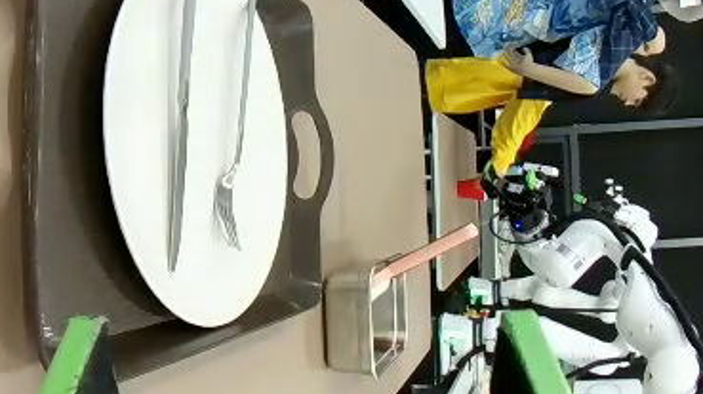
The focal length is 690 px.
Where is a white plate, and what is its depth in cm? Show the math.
Pixel: (214, 282)
Edge pixels: (195, 21), (195, 324)
Apparent span = 324 - 21 = 303 px
Actual span ≈ 19.6 cm
Depth = focal length * actual span / apparent span = 690 * 19.6 / 303 = 44.6 cm
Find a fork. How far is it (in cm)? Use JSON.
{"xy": [223, 197], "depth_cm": 49.3}
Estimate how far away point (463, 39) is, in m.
2.112
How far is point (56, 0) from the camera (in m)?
0.354
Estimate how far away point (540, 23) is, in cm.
199.5
